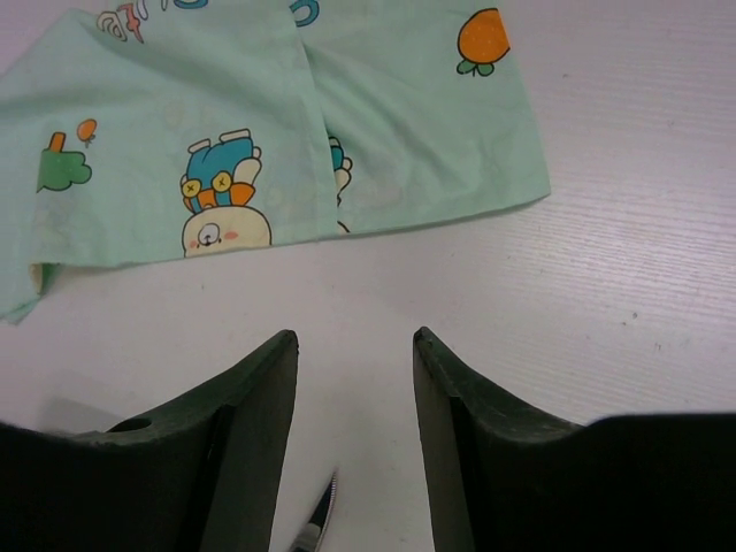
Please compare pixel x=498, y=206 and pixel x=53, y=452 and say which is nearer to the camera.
Pixel x=53, y=452.

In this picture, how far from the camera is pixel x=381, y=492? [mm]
254mm.

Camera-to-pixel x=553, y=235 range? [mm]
243mm.

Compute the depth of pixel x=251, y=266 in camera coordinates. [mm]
298mm.

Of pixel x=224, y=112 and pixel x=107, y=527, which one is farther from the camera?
Pixel x=224, y=112.

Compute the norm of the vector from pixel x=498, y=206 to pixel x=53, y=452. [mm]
240mm.

